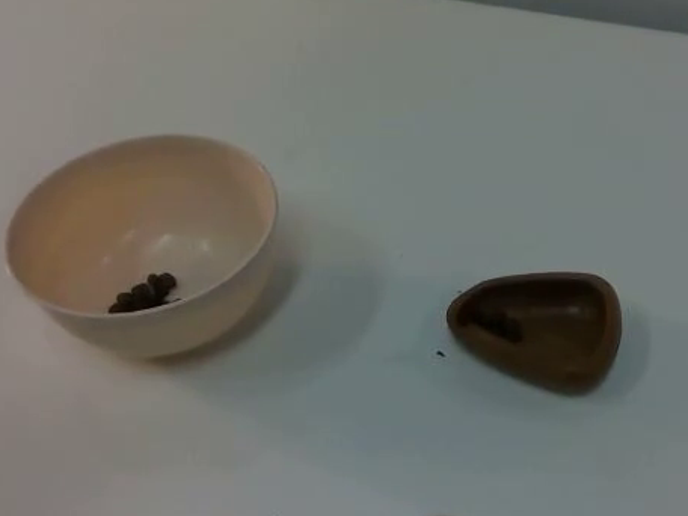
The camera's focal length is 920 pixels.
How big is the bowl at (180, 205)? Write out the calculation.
Physical span: about 13.8 cm
Opposite edges: (6, 246), (267, 246)
Span in the image = 267 - 6 = 261 px
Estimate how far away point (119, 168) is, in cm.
54.7
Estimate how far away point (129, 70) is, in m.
0.722
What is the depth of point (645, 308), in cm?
52.6
